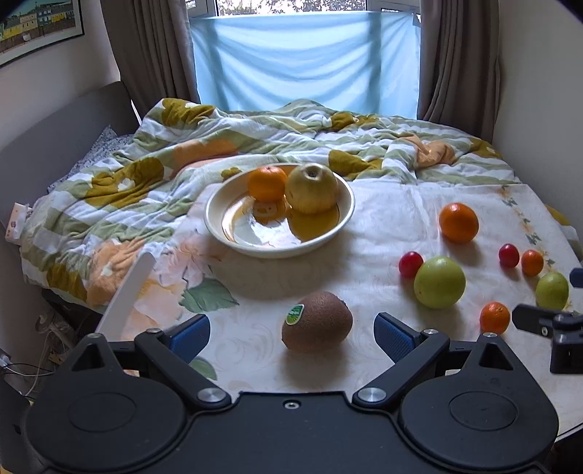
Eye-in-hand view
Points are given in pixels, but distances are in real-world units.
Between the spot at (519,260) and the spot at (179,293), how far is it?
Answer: ~17.6 inches
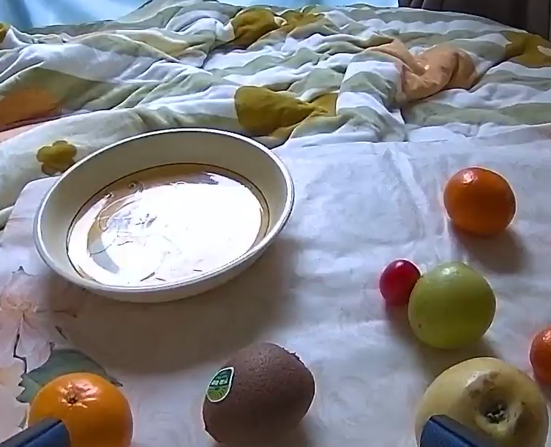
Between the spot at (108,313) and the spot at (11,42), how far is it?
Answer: ~33.7 inches
